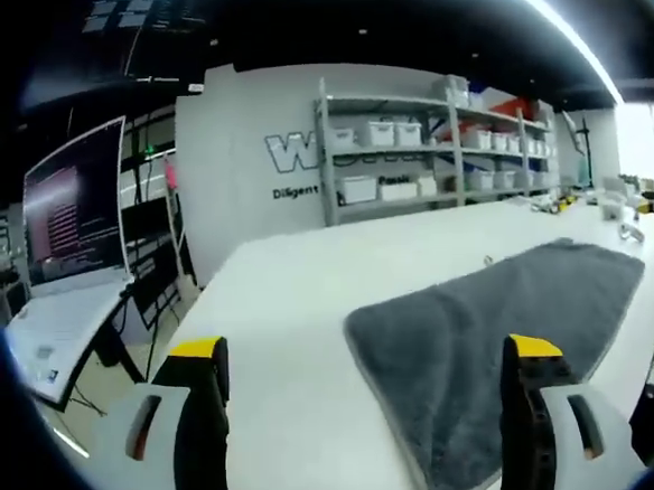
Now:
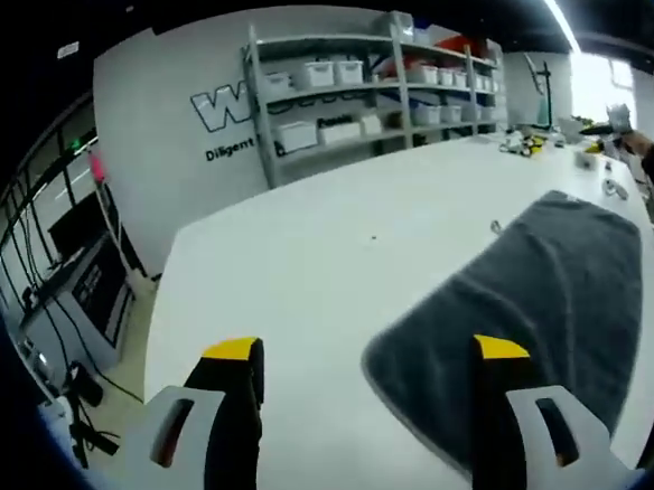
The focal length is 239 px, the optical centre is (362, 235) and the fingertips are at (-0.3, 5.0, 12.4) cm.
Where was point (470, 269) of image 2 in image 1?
[450, 281]
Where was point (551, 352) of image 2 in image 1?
[486, 349]
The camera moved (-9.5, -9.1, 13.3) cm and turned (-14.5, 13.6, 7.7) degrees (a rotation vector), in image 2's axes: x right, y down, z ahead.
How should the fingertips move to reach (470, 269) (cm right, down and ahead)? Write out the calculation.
Same point in image 1: (450, 281)
Lens distortion: small
Corrected for the turn = (450, 281) rotated by (14.5, -13.6, -7.7) degrees = (390, 211)
Parallax in x = 390 - 470 = -80 px
Pixels from centre = 390 - 362 = 28 px
Depth = (focal length · move right - pixels from centre · move ahead) / parallax = (239 · (-9.5) - 28 · 13.3) / (-80) = (-2270.5 - 372.4) / (-80) = -2642.9 / (-80) = 33.0 cm
Right of the camera ≈ 16.2 cm
Down from the camera ≈ 5.0 cm
Offset = (right, down, depth) - fingertips = (16.2, 5.0, 33.0) - (-0.3, 5.0, 12.4) = (16.5, 0.0, 20.6) cm
Between the fingers? no
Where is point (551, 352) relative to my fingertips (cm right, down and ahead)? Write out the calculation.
Same point in image 1: (486, 349)
Lens distortion: too large to triangulate
Depth by eye ≈ 17.5 cm
Right of the camera ≈ 20.7 cm
Down from the camera ≈ 12.8 cm
Offset = (right, down, depth) - fingertips = (20.7, 12.8, 17.5) - (-0.3, 5.0, 12.4) = (21.0, 7.8, 5.1) cm
Between the fingers? no
